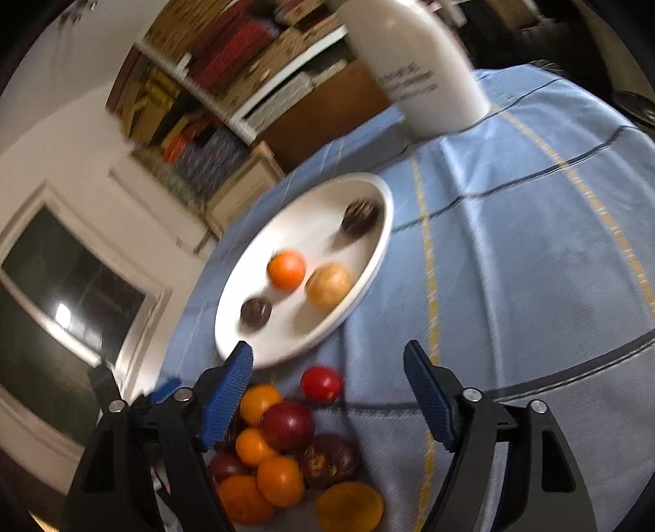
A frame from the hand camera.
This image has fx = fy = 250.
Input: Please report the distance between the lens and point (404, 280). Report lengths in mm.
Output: 196 mm from the camera.
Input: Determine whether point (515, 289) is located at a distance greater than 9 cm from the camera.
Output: Yes
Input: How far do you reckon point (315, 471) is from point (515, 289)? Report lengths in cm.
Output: ~16.9 cm
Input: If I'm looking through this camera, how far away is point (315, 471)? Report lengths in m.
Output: It's roughly 0.122 m from the lens.
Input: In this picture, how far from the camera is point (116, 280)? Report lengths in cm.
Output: Looks like 114.8 cm.
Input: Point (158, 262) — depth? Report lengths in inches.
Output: Point (158, 262) sits about 48.4 in away.
